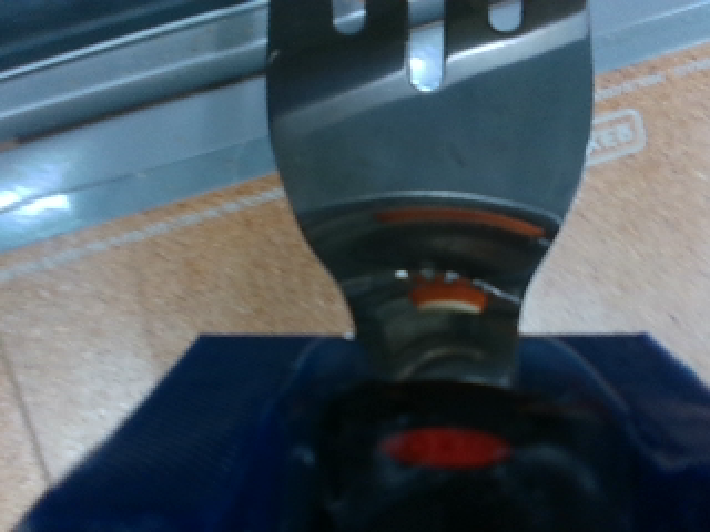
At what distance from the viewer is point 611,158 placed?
0.242 meters

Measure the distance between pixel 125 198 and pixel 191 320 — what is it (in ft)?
0.243

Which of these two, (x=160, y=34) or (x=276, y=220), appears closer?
(x=160, y=34)

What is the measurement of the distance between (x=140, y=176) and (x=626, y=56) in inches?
4.97

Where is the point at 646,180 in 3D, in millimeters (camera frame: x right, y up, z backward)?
(100, 30, -244)

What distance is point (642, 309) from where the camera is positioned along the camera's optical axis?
0.242 meters

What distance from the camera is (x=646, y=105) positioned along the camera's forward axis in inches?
9.66

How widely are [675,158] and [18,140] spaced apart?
0.689 feet

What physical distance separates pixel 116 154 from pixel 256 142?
3.3cm

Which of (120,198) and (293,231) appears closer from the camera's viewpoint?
(120,198)

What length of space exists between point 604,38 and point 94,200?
0.436ft

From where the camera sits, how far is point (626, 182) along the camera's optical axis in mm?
243

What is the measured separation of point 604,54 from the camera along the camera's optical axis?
17.5cm

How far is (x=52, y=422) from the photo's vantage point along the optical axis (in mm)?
225

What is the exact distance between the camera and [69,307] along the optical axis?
22.8cm

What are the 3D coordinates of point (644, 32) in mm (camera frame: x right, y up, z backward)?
(71, 59, -175)

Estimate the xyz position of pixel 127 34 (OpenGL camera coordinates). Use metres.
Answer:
(-0.052, 0.050, -0.148)

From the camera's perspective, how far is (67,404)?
226 millimetres

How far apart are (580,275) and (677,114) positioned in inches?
2.71

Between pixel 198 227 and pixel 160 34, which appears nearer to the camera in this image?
pixel 160 34

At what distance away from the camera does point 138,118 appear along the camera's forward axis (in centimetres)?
16.0
